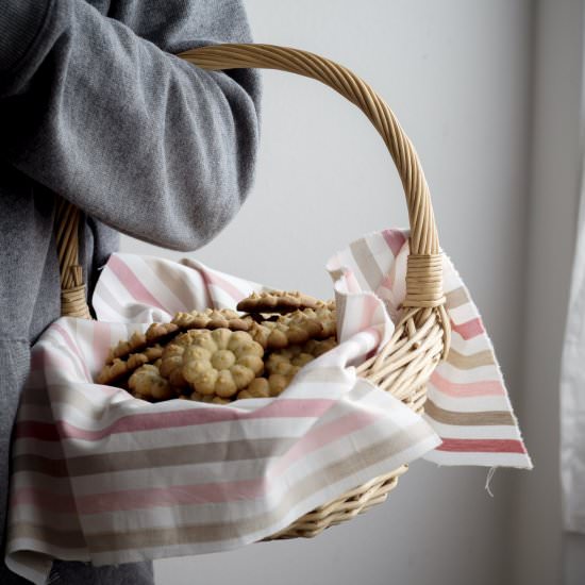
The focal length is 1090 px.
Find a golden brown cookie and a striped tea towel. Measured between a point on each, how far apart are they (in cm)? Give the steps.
Golden brown cookie: at (277, 301), depth ≈ 88.4 cm
Striped tea towel: at (465, 366), depth ≈ 95.6 cm
Offset in the image plane ≈ 17.3 cm
Depth offset = 95.6 - 88.4 = 7.2 cm
Straight-line distance = √(offset in the image plane² + depth offset²) = √(17.3² + 7.2²) = 18.7 cm
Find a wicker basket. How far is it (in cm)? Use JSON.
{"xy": [422, 262], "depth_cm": 86.8}
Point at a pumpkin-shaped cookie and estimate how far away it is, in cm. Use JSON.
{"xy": [221, 362], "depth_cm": 79.3}
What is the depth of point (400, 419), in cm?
77.1
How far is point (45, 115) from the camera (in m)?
0.73
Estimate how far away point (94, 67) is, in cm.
75.3
